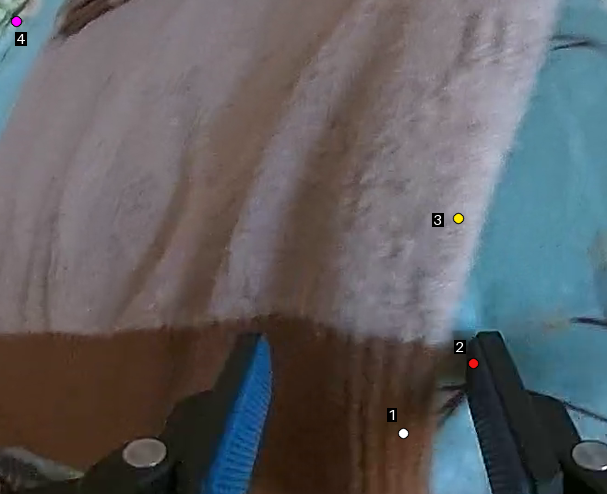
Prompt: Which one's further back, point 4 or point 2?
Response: point 4

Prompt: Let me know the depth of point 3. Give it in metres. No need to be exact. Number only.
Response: 0.12

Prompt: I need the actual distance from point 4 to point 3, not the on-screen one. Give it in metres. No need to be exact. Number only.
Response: 0.80

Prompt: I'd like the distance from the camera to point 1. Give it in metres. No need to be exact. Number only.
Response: 0.12

